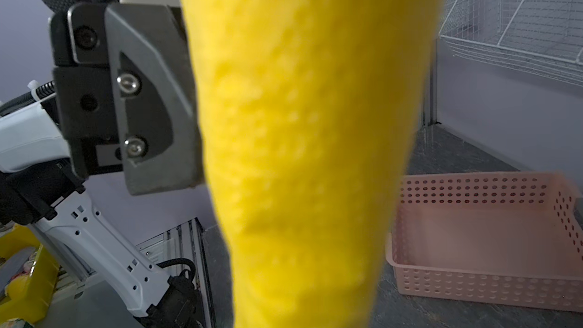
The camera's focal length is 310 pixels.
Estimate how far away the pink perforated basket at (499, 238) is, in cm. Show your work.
Actual size ≈ 22.8 cm
Opposite edges: (505, 304), (519, 172)
Size in the image = √((519 - 505)² + (304 - 172)²) = 133 px
Distance from the camera = focal length · actual size / size in the image = 310 · 22.8 / 133 = 53.1 cm
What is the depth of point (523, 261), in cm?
52.3
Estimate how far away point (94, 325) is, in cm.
65.6
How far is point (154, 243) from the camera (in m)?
0.810
